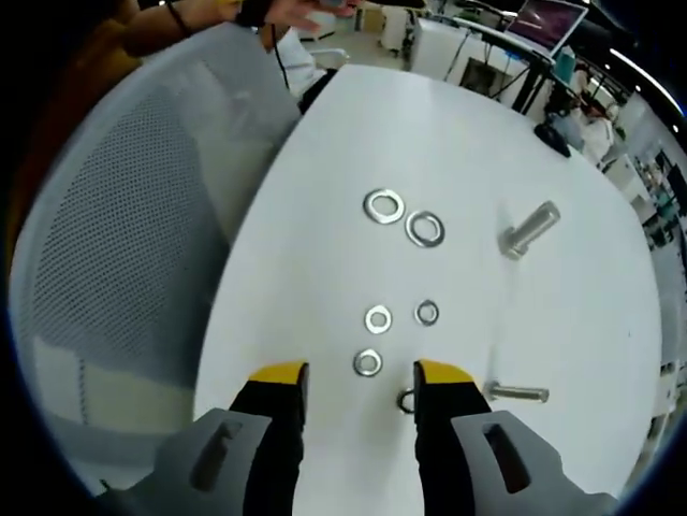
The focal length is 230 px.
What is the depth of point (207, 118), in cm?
14.4
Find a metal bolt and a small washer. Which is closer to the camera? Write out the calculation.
Metal bolt: at (516, 239), depth ≈ 16.3 cm
Small washer: at (378, 194), depth ≈ 19.2 cm
Comparison: 16.3 < 19.2
Answer: metal bolt
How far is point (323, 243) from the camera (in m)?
0.171
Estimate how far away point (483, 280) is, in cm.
16.5
